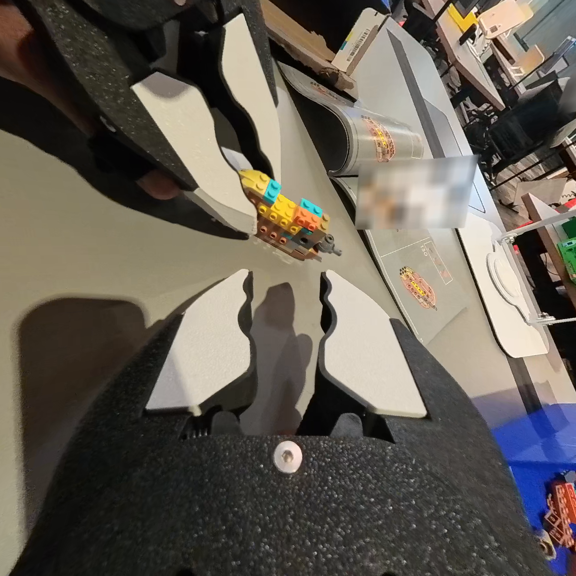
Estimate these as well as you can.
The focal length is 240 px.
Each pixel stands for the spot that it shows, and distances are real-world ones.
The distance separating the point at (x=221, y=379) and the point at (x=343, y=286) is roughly 68 millimeters.
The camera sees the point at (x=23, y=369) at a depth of 101 millimeters.
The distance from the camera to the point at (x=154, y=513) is 42 millimeters.
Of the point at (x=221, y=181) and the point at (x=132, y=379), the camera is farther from the point at (x=221, y=181).
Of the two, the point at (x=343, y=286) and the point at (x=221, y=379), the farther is the point at (x=343, y=286).
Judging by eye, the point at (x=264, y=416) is 141 millimeters from the camera.
